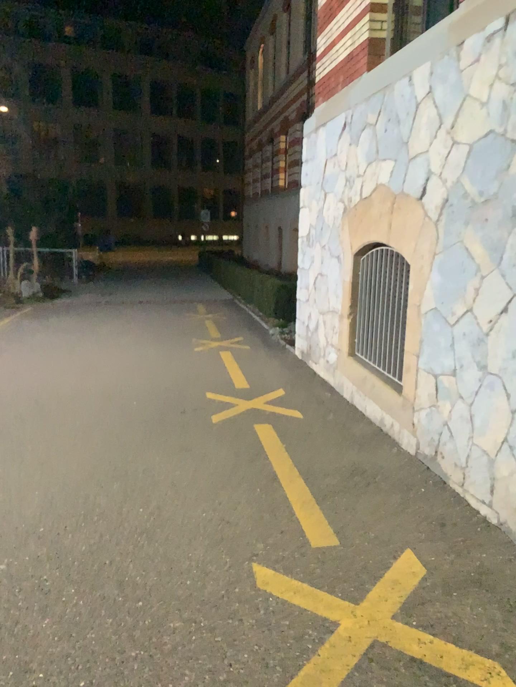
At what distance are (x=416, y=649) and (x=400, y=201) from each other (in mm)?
3134

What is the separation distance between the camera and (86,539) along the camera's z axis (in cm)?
300

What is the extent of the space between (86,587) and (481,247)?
264cm

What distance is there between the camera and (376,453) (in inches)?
164

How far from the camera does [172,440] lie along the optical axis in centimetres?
450

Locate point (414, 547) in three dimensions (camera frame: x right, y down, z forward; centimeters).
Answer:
(79, 107, 289)

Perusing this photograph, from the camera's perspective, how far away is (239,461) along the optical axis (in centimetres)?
407

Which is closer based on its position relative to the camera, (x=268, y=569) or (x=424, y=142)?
(x=268, y=569)

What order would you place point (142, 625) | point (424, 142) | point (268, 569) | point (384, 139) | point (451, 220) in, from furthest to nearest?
point (384, 139)
point (424, 142)
point (451, 220)
point (268, 569)
point (142, 625)

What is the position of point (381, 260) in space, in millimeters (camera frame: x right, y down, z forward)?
(1038, -630, 4773)

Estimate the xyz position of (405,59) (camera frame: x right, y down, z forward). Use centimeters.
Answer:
(103, -191, 396)

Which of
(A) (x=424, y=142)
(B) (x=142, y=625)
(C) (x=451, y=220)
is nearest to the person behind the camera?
(B) (x=142, y=625)

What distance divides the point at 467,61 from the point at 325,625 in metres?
2.88

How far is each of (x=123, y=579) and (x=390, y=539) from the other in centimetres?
134

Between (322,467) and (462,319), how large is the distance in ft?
4.55

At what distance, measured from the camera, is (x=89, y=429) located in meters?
4.68

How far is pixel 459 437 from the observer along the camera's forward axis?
11.2 ft

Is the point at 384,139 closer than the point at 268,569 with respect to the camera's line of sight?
No

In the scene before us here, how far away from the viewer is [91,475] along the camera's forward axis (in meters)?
3.82

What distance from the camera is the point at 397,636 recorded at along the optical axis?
1937 mm

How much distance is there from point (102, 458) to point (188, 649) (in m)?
2.11

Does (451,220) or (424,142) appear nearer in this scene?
(451,220)

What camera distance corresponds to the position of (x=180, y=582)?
2602mm
